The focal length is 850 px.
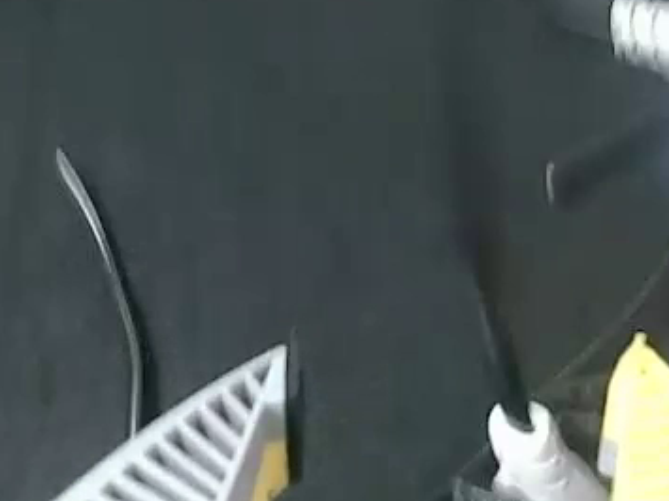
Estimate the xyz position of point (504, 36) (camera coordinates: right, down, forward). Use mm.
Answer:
(54, -69, 274)

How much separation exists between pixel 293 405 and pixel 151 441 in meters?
0.019

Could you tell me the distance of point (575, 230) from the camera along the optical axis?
0.753 feet

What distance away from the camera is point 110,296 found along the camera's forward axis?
0.767 ft

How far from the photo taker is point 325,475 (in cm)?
20.0

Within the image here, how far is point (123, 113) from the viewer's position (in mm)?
273

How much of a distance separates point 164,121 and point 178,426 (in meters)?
0.181

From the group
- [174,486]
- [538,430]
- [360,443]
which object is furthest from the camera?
[360,443]

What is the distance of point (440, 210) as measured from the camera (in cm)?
23.8

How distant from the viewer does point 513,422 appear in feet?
0.435

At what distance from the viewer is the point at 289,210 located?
244 mm

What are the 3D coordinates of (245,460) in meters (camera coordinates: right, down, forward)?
(-0.010, 0.024, 0.100)

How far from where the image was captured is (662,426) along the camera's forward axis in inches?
3.92

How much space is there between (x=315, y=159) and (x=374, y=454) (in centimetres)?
9.3

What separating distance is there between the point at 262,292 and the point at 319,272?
1.6 centimetres

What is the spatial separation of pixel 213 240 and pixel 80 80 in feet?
0.280

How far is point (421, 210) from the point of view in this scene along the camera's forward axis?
0.239 metres

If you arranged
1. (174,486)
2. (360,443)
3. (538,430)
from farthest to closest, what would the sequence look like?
(360,443) > (538,430) > (174,486)

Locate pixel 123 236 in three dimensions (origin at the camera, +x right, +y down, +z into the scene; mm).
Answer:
(-60, -4, 245)

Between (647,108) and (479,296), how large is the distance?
8.1 centimetres

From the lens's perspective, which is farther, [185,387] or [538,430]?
[185,387]

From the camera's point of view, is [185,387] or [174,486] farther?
[185,387]

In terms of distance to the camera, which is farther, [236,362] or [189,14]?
[189,14]
